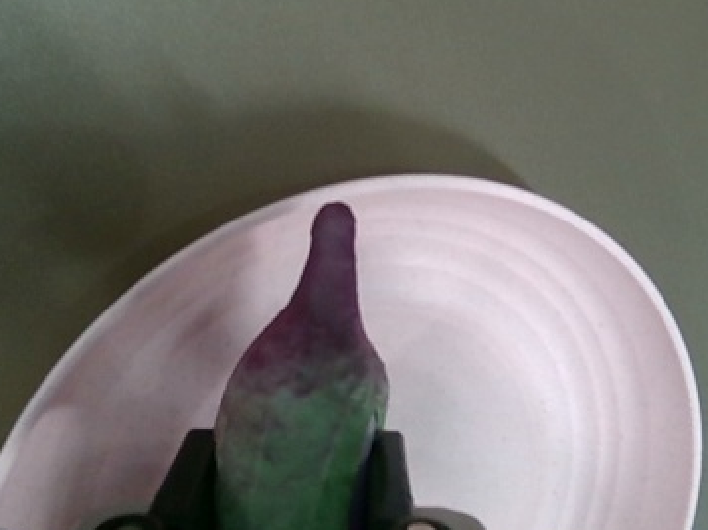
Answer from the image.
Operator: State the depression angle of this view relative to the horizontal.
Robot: Approximately 63 deg.
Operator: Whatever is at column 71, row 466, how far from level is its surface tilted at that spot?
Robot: Approximately 31 deg.
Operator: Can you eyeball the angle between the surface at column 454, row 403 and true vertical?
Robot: Approximately 90 deg.
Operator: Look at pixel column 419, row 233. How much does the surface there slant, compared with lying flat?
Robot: Approximately 35 deg.
